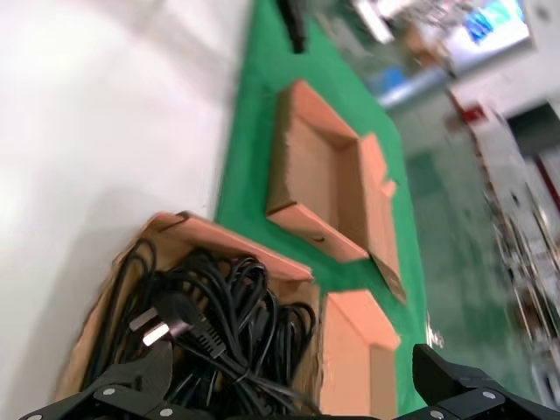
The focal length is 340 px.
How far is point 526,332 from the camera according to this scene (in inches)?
171.32

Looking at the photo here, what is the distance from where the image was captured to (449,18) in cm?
495.7

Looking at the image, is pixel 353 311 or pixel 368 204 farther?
pixel 368 204

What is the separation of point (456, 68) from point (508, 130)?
4.544ft

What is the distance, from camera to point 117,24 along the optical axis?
386 millimetres

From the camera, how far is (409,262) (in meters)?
0.768

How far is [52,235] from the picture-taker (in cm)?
26.3

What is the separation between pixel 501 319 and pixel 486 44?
3972 millimetres

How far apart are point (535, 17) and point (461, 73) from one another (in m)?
1.093

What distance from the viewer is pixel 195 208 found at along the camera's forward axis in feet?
1.249

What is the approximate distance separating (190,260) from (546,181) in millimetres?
6222

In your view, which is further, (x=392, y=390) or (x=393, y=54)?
(x=393, y=54)

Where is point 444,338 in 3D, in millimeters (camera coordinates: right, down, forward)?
(1229, 958, 2576)

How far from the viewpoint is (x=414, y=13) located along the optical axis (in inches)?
195.67

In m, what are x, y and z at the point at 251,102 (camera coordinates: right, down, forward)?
(-0.045, -0.163, 0.513)

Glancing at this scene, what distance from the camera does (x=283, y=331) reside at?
0.360 meters

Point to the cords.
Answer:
(218,324)

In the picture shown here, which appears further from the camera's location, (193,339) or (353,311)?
(353,311)
